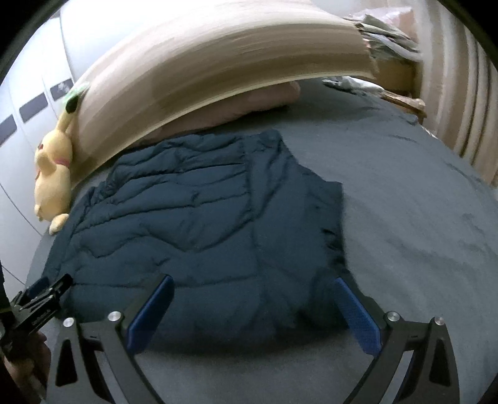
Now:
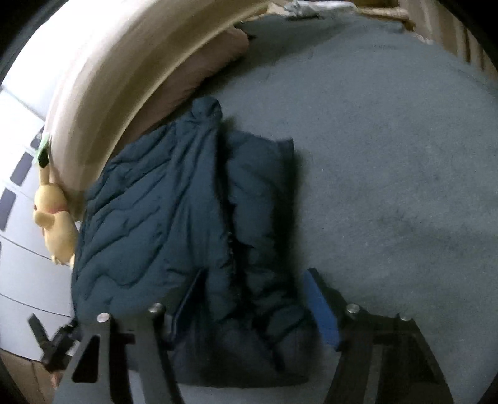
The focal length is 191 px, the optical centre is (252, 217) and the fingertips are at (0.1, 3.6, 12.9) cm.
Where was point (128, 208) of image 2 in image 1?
[194, 185]
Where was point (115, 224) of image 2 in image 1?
[177, 193]
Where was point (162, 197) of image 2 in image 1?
[250, 186]
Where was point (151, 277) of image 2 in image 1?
[230, 246]
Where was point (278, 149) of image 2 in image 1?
[332, 185]
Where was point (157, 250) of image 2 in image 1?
[243, 223]
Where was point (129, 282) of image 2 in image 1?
[199, 246]
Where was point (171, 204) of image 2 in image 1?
[265, 193]
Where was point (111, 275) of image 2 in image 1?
[166, 236]
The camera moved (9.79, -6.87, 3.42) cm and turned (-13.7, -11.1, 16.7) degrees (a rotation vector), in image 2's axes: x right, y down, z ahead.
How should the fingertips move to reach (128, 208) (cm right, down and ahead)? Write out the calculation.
Match in image 1: (194, 185)
Lens distortion: too large to triangulate
Depth ~ 20.4 cm
Right of the camera ~ -15.7 cm
Down from the camera ~ -1.1 cm
From the fingertips = (right, down, depth) - fingertips = (-15.7, -1.1, 20.4) - (0.1, 3.6, 12.9) = (-15.8, -4.7, 7.5) cm
Between the fingers? no
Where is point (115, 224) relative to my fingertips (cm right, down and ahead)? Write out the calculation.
Match in image 1: (177, 193)
Lens distortion: too large to triangulate
Depth ~ 19.9 cm
Right of the camera ~ -17.6 cm
Down from the camera ~ 0.9 cm
From the fingertips = (right, down, depth) - fingertips = (-17.6, 0.9, 19.9) - (0.1, 3.6, 12.9) = (-17.7, -2.7, 7.0) cm
Between the fingers? no
